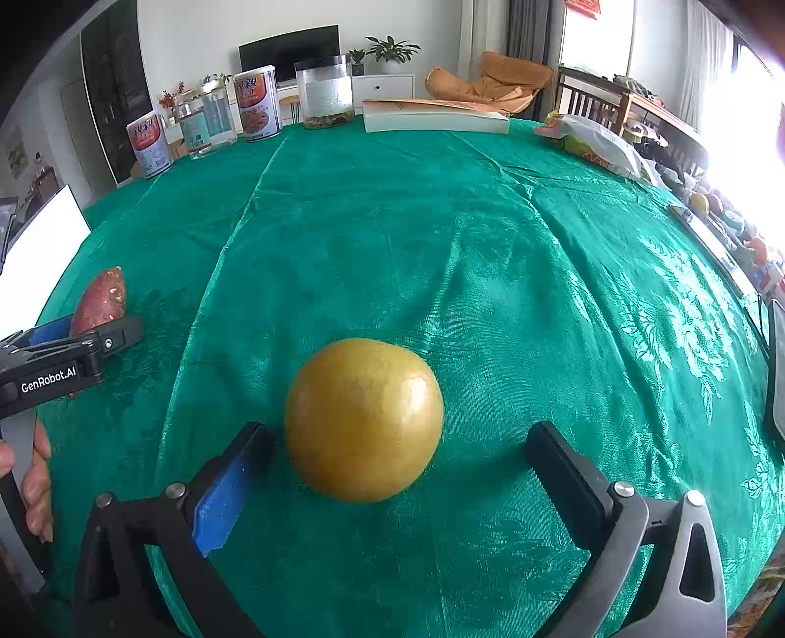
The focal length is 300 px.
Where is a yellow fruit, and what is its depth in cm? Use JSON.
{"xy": [363, 417], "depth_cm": 8.0}
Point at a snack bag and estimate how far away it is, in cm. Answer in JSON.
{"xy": [584, 138], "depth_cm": 28.9}
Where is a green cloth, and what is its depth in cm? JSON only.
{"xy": [543, 280], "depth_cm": 16.3}
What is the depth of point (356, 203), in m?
0.212
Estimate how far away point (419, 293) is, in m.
0.156
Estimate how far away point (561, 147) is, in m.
0.327
